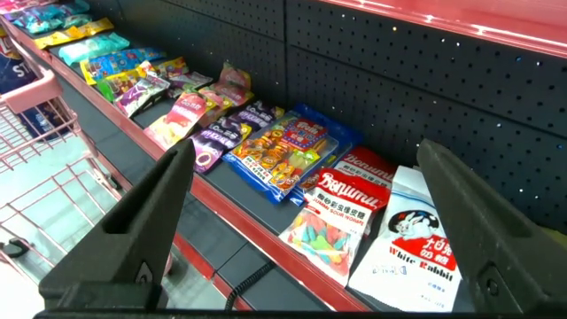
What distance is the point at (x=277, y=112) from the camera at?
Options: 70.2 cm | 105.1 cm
70.2 cm
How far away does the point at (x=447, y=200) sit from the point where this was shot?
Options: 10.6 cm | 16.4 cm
10.6 cm
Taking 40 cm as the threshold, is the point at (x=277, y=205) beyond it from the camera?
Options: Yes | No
Yes
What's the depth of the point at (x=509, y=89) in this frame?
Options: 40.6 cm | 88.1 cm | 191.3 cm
40.6 cm
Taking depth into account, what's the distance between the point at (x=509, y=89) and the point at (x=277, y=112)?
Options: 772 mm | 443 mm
443 mm
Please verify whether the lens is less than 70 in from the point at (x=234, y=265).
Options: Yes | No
Yes
